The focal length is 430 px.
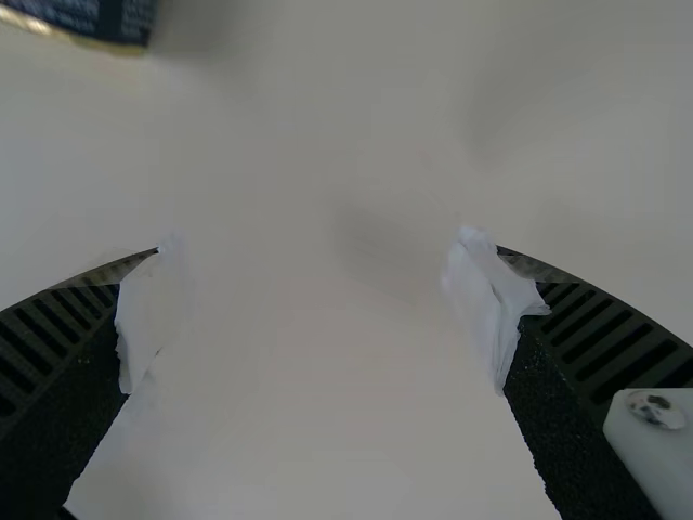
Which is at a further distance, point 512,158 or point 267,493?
point 267,493

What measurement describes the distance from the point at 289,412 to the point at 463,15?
21.2 centimetres

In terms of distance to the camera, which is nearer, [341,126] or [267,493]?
[341,126]

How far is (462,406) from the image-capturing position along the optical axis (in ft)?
0.759

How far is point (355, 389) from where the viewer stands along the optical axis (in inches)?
9.11

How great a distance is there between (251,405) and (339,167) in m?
0.141

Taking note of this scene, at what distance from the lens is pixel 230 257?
0.211 metres

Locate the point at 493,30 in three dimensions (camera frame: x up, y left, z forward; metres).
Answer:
(0.094, -0.060, 0.173)

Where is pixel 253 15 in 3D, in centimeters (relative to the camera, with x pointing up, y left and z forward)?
(10.2, 3.9, 17.6)

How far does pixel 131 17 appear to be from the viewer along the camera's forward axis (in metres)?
0.153

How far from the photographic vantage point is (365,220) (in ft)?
0.660

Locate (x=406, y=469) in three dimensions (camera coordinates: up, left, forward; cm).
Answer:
(-12.3, -3.5, 24.7)

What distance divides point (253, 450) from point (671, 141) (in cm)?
26.4

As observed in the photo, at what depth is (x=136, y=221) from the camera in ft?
0.680

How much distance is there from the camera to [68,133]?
0.195m

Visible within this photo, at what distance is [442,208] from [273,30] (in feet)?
0.349

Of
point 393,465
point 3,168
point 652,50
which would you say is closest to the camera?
point 652,50

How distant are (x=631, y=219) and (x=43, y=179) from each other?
0.914ft

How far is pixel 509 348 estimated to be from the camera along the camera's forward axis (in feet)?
0.298

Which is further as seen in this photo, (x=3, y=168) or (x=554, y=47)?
(x=3, y=168)

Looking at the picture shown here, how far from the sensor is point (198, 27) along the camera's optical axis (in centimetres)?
17.8

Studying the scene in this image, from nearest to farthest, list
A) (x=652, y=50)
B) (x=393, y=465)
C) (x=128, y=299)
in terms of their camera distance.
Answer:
(x=128, y=299)
(x=652, y=50)
(x=393, y=465)

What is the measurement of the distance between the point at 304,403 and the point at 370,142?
14.4cm
